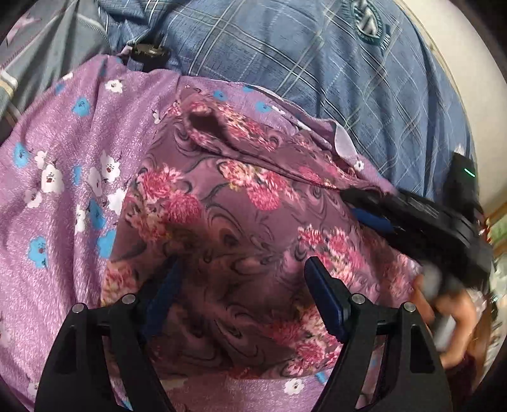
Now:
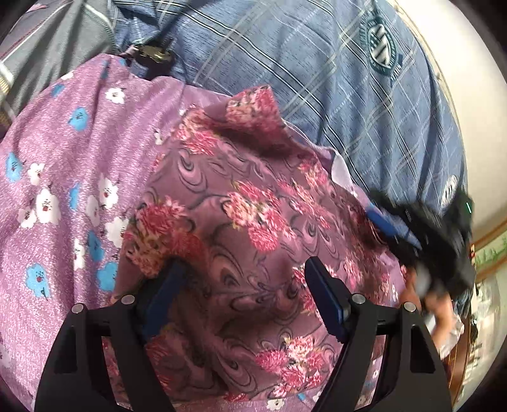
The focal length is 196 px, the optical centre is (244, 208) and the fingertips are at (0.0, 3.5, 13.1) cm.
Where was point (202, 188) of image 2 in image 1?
[198, 152]
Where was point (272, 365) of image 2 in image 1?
[285, 338]
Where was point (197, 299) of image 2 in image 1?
[197, 263]
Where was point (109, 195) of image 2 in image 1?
[112, 170]
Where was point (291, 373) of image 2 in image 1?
[307, 347]
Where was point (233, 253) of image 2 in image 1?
[232, 213]
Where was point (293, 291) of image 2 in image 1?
[301, 252]
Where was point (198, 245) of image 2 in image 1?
[195, 206]
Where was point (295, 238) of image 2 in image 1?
[299, 199]
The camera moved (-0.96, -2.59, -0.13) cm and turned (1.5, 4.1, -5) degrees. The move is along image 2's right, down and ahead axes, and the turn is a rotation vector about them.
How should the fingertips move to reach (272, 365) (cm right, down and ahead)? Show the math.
In image 1: (285, 338)
Lens distortion: too large to triangulate
Depth: about 11.2 cm
Right of the camera: about 2.2 cm
Down from the camera: about 12.0 cm
From the fingertips = (right, down, depth) - fingertips = (2.2, 12.0, 11.2) - (0.0, 3.5, 13.1) = (2.2, 8.5, -1.9) cm
Is that point where the fingertips would close? no
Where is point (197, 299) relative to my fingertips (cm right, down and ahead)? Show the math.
In image 1: (197, 263)
Lens distortion: too large to triangulate
Depth: about 11.1 cm
Right of the camera: about -2.9 cm
Down from the camera: about 5.8 cm
From the fingertips = (right, down, depth) - fingertips = (-2.9, 5.8, 11.1) - (0.0, 3.5, 13.1) = (-2.9, 2.3, -2.0) cm
Is that point where the fingertips would close? maybe
